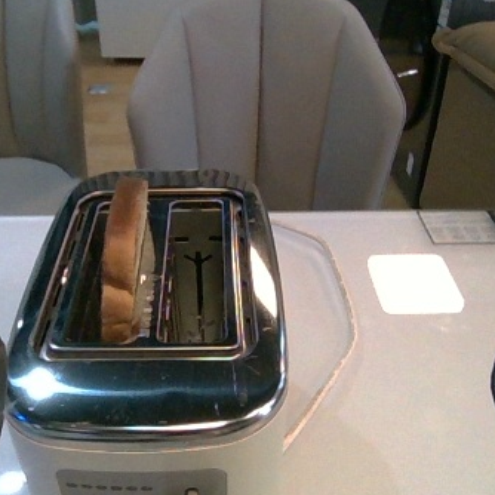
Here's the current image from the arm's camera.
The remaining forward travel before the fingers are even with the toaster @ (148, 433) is 11.2 cm.
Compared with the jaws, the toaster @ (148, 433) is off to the left.
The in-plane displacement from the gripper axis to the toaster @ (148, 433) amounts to 3.2 cm left and 15.0 cm down.
